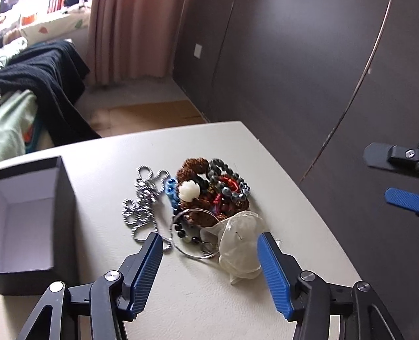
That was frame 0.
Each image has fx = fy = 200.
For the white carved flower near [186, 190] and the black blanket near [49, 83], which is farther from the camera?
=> The black blanket.
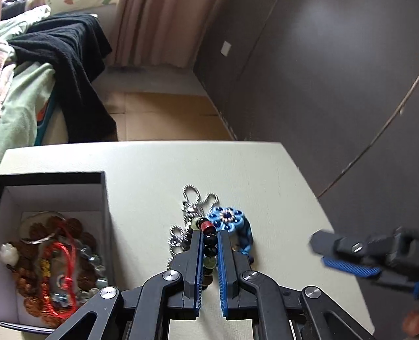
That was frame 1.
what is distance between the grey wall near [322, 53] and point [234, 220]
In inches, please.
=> About 27.1 inches.
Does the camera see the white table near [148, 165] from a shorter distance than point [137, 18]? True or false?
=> True.
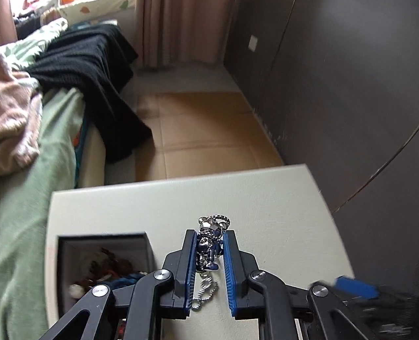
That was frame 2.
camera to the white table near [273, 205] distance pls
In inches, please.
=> About 11.1 inches.
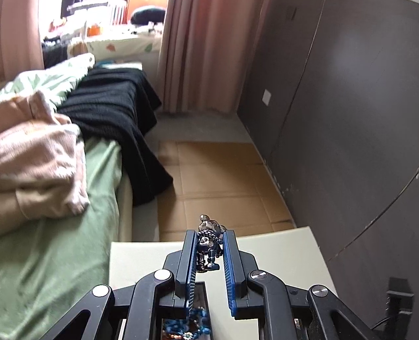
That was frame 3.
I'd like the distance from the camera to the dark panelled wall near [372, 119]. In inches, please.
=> About 20.4 inches.
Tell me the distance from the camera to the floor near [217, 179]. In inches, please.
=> About 44.0 inches.
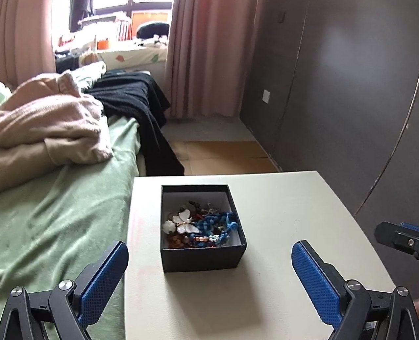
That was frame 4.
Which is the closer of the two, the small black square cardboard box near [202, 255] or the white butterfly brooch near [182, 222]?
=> The small black square cardboard box.
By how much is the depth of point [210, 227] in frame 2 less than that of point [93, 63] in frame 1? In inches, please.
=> 24.6 inches.
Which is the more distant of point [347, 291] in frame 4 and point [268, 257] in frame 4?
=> Point [268, 257] in frame 4.
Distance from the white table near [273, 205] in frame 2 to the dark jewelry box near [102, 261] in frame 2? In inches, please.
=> About 9.3 inches.
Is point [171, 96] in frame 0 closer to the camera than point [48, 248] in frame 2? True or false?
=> False.
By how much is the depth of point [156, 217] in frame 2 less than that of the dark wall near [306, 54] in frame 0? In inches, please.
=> 10.6 inches.
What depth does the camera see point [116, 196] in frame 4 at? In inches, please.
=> About 13.5 inches.
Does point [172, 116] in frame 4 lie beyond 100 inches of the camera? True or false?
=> False.
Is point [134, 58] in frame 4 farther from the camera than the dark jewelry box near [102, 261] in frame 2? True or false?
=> True.
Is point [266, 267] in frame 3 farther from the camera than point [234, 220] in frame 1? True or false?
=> True.
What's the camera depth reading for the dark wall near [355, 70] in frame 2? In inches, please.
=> About 18.1 inches.
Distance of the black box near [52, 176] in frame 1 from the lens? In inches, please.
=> About 4.7 inches.
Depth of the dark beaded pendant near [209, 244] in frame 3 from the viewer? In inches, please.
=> About 4.9 inches.
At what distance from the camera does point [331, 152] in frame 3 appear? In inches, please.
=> About 28.5 inches.
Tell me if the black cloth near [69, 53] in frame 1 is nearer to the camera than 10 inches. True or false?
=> False.
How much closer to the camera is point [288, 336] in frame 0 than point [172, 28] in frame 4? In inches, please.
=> 40.9 inches.
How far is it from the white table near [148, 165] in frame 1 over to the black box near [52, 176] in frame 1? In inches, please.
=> About 4.5 inches.
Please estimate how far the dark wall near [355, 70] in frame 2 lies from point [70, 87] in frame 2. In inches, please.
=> About 33.0 inches.
